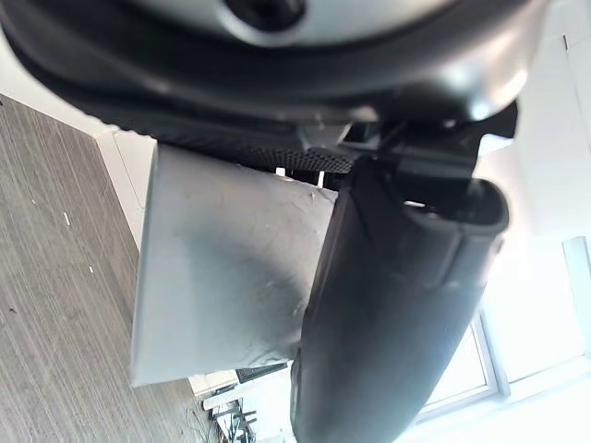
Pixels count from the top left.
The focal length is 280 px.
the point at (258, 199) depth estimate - 8.9 cm.
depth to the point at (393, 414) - 7.4 cm.
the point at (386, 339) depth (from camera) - 6.5 cm.
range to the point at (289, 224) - 9.4 cm.
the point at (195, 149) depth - 7.5 cm.
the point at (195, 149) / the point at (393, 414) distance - 8.9 cm.
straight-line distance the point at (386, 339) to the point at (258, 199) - 5.5 cm.
